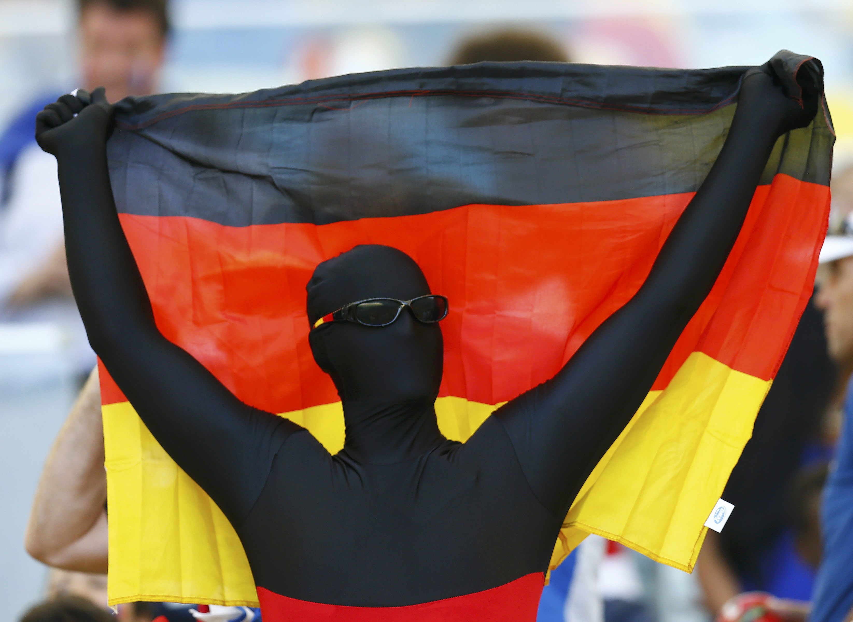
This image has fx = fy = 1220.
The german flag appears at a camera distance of one hundred seventy-nine centimetres.
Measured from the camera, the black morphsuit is one hundred sixty-three centimetres away.
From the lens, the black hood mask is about one hundred sixty-three centimetres away.
